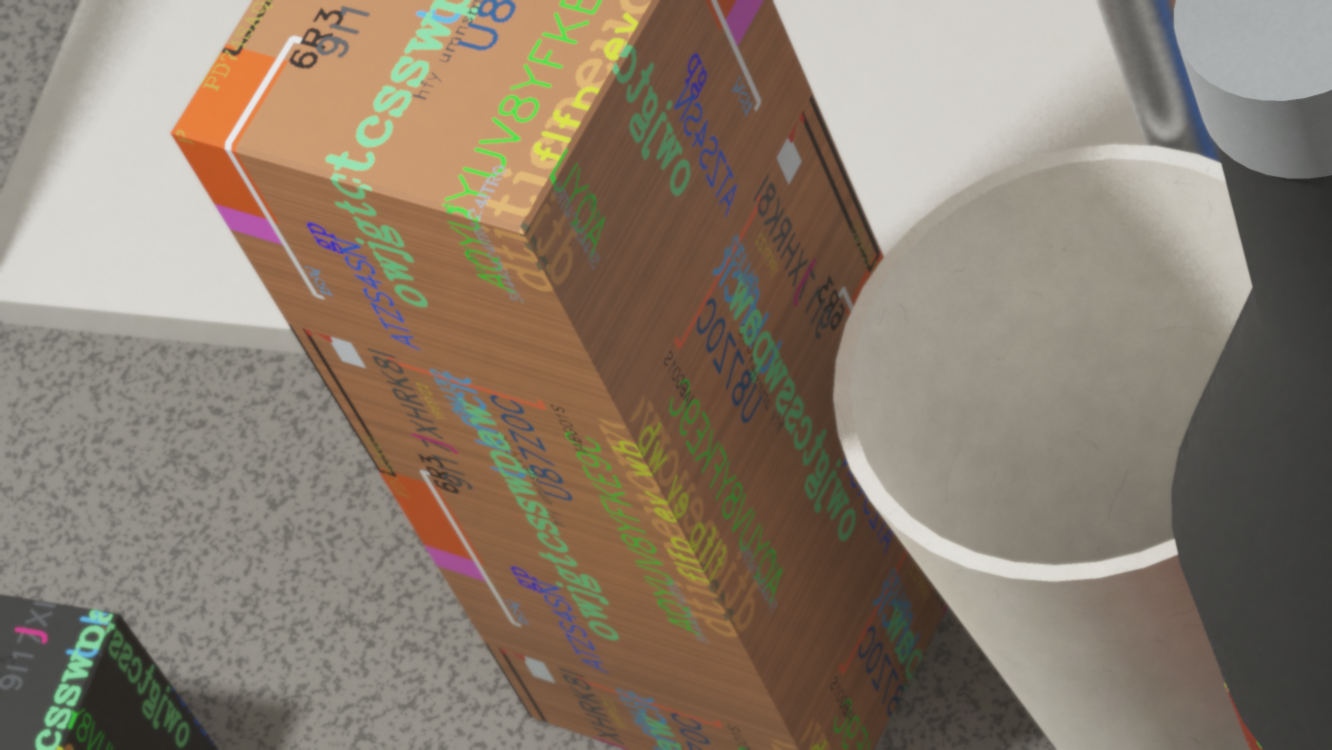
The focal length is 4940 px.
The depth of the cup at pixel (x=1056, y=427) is 90.1 centimetres.
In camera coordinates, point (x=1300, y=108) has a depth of 61.5 centimetres.
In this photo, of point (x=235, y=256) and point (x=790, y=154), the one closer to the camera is point (x=790, y=154).
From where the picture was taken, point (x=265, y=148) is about 79.3 centimetres away.
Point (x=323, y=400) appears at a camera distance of 101.5 centimetres.
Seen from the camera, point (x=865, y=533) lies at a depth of 90.5 centimetres.
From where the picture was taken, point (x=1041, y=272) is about 87.4 centimetres away.
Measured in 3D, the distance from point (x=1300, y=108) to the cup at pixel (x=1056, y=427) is 29.0 centimetres.
